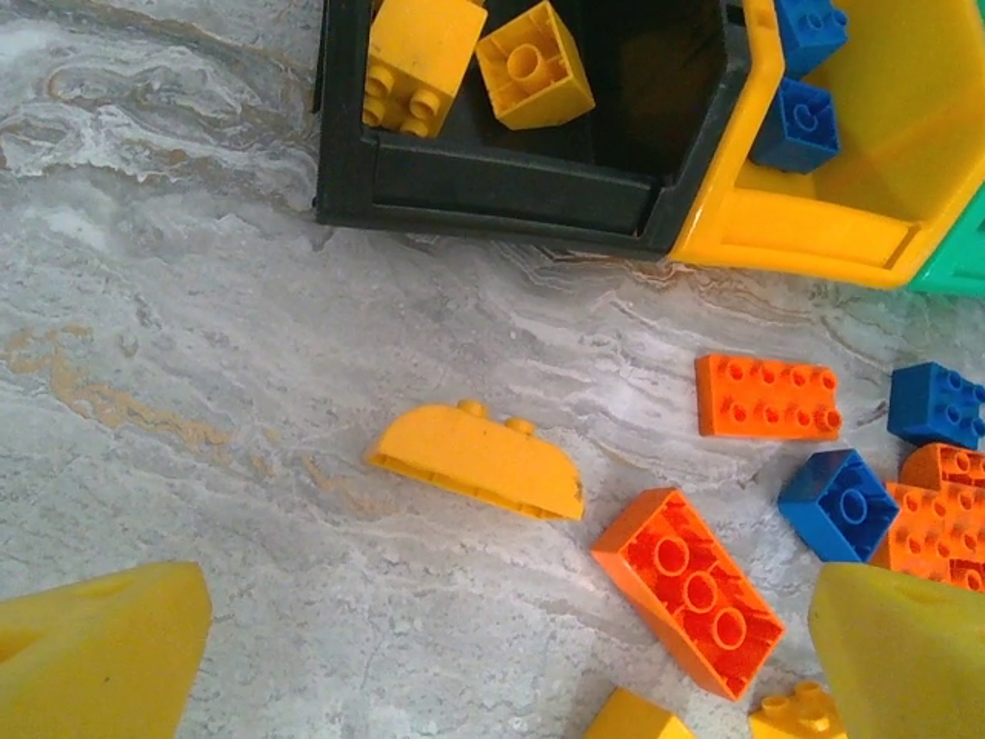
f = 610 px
A puck slides from the orange brick at [761, 399] horizontally toward the right border of the image. Will it go over the image's central vertical line?
(A) yes (B) no
Answer:
B
If someone meant to list the yellow brick at [422, 39] and the orange brick at [761, 399] from right to left but mistakenly went left to right, which would they name first, the yellow brick at [422, 39] or the orange brick at [761, 399]?
(A) the yellow brick (B) the orange brick
Answer:
A
Tapping the yellow-orange container at [864, 219] on its left edge sends it which way, toward the centre or away from the centre of the image?
(A) away from the centre (B) toward the centre
Answer:
A
To lose sight of the yellow-orange container at [864, 219] as quickly as possible by panning, which way should the camera go, left or right?
(A) left (B) right
Answer:
A
